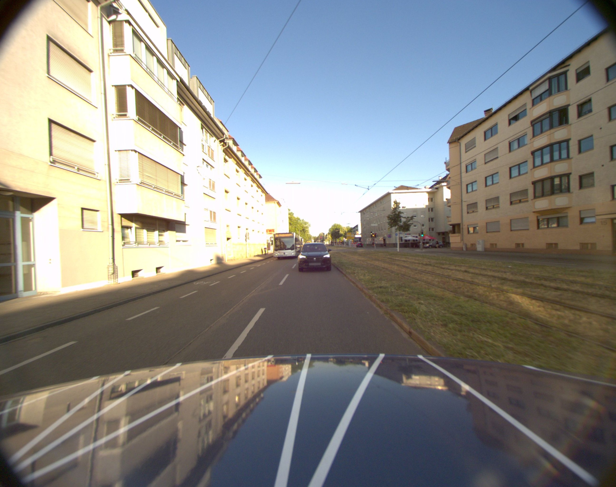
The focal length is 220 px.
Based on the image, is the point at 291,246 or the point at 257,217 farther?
the point at 257,217

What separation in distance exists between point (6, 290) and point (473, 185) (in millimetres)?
39156

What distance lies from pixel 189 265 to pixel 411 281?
44.4 feet

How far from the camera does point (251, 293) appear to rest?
752cm

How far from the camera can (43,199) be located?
22.2 feet

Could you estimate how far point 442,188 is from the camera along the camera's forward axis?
180 ft

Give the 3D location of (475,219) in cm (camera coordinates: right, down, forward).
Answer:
(2161, -340, 2808)

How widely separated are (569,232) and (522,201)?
5.15 meters

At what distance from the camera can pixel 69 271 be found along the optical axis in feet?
24.2

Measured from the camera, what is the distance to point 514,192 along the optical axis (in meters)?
22.5

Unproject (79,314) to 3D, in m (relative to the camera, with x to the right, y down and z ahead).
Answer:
(-5.94, 1.76, 5.59)

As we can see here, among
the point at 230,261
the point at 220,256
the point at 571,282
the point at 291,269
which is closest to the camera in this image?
the point at 571,282

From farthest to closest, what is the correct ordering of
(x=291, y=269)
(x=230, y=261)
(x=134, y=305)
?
(x=230, y=261) > (x=291, y=269) > (x=134, y=305)

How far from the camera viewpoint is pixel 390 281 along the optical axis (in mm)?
9368

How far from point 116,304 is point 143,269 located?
16.0ft

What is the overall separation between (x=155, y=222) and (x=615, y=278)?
2076 centimetres

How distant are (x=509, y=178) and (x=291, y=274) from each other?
26252mm

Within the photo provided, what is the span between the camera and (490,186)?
25707 millimetres

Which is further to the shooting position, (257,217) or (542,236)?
(257,217)

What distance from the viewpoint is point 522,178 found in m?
21.5

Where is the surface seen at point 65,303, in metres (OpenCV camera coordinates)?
(-7.28, 1.73, 6.47)

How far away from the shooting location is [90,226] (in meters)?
8.25

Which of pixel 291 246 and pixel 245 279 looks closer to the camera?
pixel 245 279
